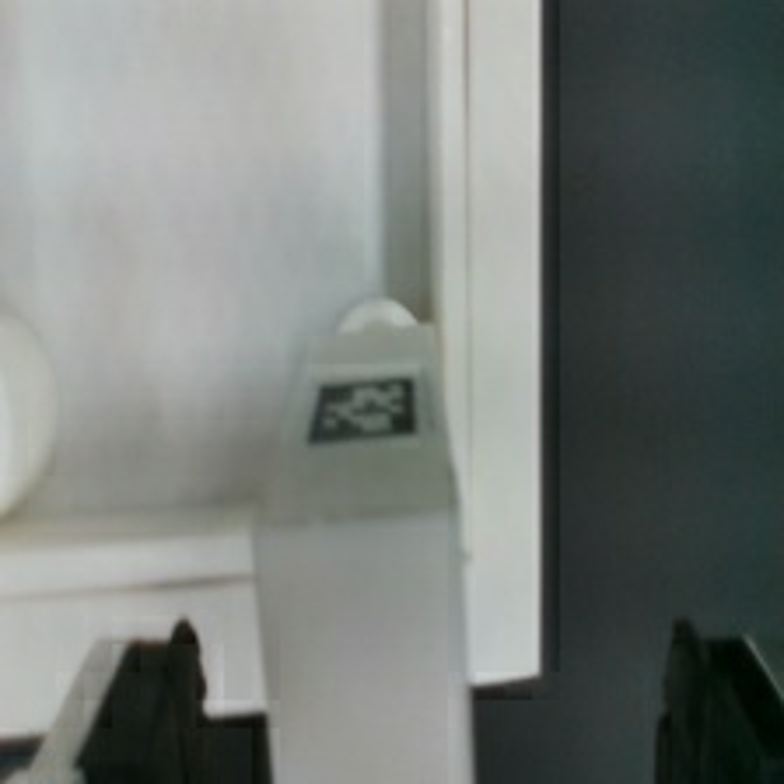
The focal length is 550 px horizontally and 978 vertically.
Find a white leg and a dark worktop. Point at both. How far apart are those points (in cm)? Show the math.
White leg: at (365, 526), depth ≈ 8.2 cm
Dark worktop: at (666, 281), depth ≈ 19.3 cm
Gap across the image ≈ 10.4 cm
Depth gap = 19.3 − 8.2 = 11.1 cm
Straight-line distance = √(gap across the image² + depth gap²) = √(10.4² + 11.1²) = 15.2 cm
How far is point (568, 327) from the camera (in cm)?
19.0
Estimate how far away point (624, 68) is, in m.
0.188
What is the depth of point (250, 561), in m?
0.153
